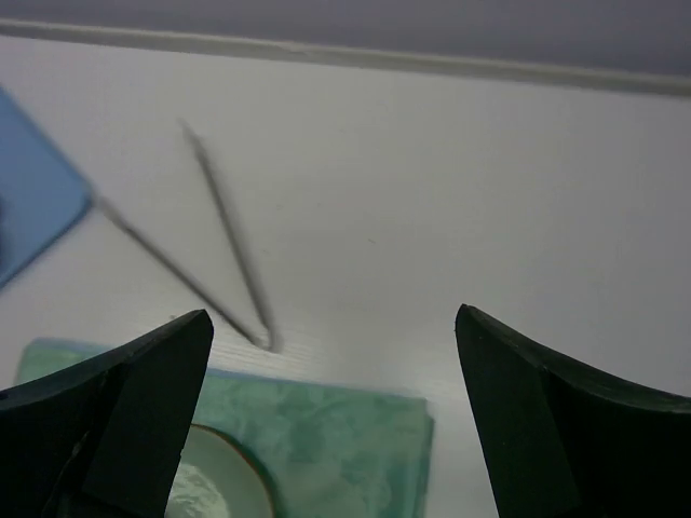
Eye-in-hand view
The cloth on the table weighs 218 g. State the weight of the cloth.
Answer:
218 g
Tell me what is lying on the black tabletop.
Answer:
The tabletop is white, not black; thin sticks, a cloth and a blue object lie on it.
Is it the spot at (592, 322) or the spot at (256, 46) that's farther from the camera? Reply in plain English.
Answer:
It's the spot at (256, 46).
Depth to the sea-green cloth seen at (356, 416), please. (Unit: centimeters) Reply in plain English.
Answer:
Estimated at 37.2 cm.
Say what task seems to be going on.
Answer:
Possibly picking up the thin sticks from a table
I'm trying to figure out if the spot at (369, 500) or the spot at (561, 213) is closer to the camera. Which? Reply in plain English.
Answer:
It looks like the spot at (369, 500) is nearer.
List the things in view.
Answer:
Two thin sticks, green cloth, round dish, blue flat object, white table, dark gripper fingers
